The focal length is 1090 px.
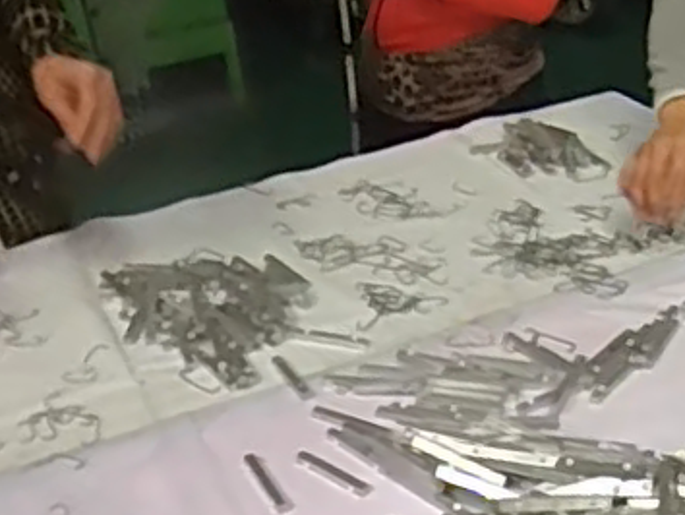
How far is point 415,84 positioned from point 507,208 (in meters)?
0.390

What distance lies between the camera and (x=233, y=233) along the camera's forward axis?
4.235ft

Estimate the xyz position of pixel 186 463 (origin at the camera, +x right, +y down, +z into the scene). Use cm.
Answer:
(-12.5, 16.7, 89.0)

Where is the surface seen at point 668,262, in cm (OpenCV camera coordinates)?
(33.1, 0.4, 108.1)

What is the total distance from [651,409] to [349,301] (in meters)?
0.352

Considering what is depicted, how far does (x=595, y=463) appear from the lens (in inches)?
30.02

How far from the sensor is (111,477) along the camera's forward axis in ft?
2.935

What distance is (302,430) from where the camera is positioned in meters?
0.908

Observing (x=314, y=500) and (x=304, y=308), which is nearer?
(x=314, y=500)

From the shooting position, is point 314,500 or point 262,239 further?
point 262,239

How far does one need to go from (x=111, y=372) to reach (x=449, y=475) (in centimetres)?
39.5

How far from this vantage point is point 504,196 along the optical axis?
129.8 cm

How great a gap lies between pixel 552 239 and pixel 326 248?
25.2 centimetres

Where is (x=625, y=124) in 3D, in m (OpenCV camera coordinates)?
(0.378, -0.177, 1.439)

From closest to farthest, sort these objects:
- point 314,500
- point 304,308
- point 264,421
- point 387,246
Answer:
point 314,500 → point 264,421 → point 304,308 → point 387,246

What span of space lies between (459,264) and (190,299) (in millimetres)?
278

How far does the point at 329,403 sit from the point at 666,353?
0.976 feet

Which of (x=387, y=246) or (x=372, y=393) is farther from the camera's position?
(x=387, y=246)

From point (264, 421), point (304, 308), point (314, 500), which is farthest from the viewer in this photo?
point (304, 308)

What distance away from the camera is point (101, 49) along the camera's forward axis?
247.3 centimetres

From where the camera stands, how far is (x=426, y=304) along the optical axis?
1.081m

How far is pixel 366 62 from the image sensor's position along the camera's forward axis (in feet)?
5.537

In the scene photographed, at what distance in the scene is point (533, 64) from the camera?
156.5 cm
